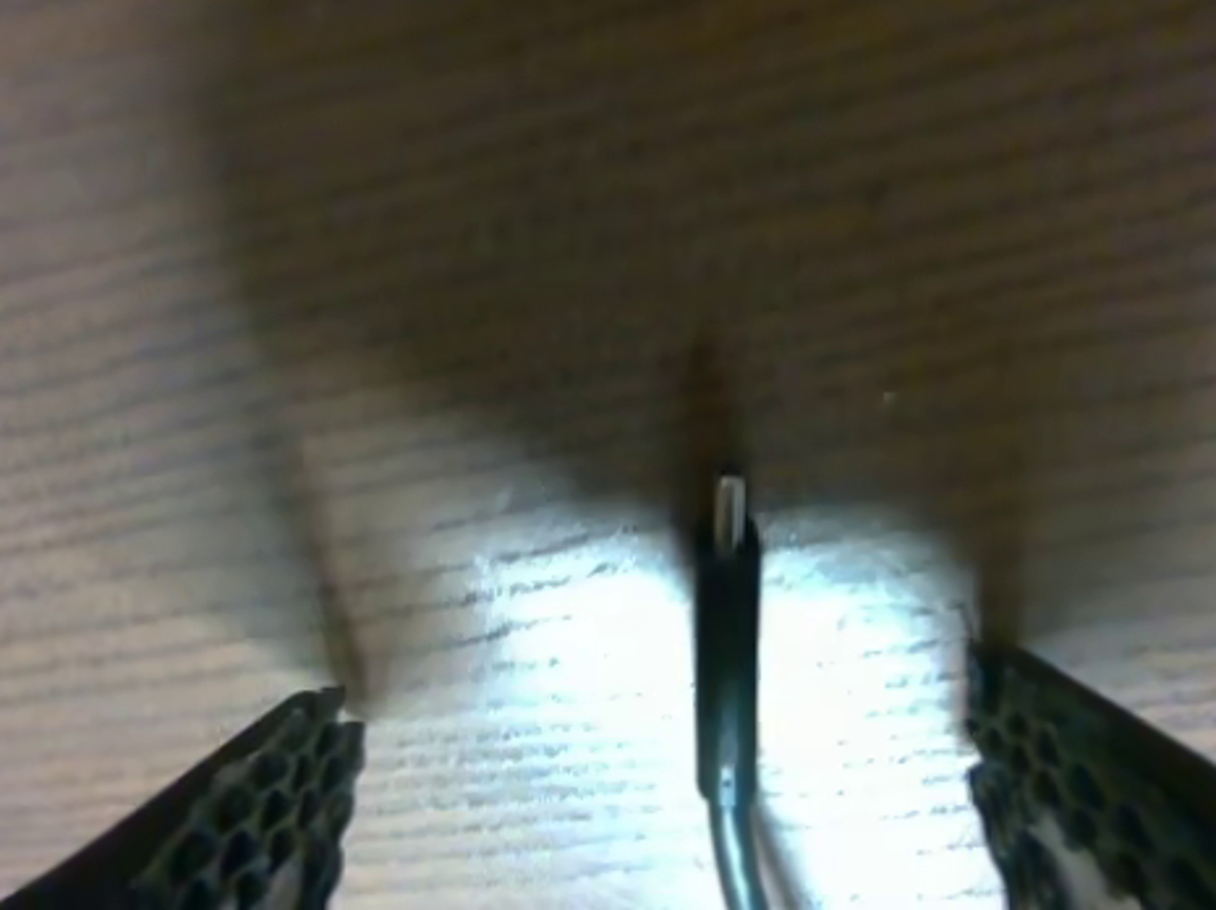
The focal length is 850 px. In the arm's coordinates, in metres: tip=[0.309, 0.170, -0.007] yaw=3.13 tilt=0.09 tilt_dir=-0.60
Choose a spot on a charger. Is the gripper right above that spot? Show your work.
Charger: pixel (723, 655)
Spot straight below the gripper: (630, 731)
Gap right in the picture ≈ 0.011 m
Gap up in the picture ≈ 0.013 m
Picture right, in the arm's axes = (cos(yaw), sin(yaw)) = (cos(3.13), sin(3.13)) = (-1.000, 0.012)
Picture up, in the arm's axes = (-sin(yaw), cos(yaw)) = (-0.012, -1.000)
Move = gap right × picture right + gap up × picture up = 0.011 × (-1.000, 0.012) + 0.013 × (-0.012, -1.000) = (-0.011, -0.013) m
Goal = tip + move = (0.309, 0.170) + (-0.011, -0.013) = (0.298, 0.157) m
Distance to move = √((-0.011)² + (-0.013)²) = 0.017 m
Lined up (within 0.02 m)? 0.017 < 0.02, so yes
